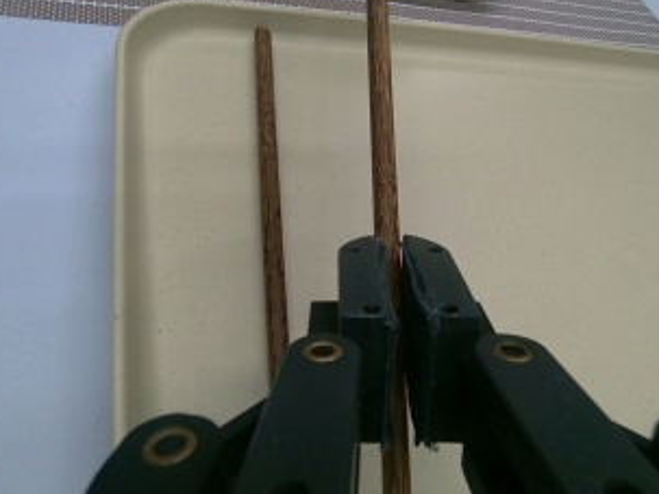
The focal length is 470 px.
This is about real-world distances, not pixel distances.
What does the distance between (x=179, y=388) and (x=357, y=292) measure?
0.067 metres

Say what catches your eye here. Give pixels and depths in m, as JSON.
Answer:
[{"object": "free chopstick", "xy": [268, 194], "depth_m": 0.160}]

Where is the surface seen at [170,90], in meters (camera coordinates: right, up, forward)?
(-0.059, 0.058, 0.177)

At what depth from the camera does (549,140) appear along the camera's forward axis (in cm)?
21.9

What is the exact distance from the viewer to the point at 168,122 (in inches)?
6.64

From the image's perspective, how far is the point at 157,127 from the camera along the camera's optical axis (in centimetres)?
16.6

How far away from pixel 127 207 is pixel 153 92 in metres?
0.058

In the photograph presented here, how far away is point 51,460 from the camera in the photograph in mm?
110

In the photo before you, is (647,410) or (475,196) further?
(475,196)

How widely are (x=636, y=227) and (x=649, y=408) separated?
83mm

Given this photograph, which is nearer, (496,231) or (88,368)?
(88,368)

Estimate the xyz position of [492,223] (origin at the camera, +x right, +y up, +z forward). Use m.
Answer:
(0.064, 0.009, 0.182)

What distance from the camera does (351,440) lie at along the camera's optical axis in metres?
0.055

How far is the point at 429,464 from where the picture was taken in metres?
0.115

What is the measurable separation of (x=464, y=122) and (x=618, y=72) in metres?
0.130

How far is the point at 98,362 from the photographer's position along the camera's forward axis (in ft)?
0.407

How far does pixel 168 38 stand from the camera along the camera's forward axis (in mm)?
187
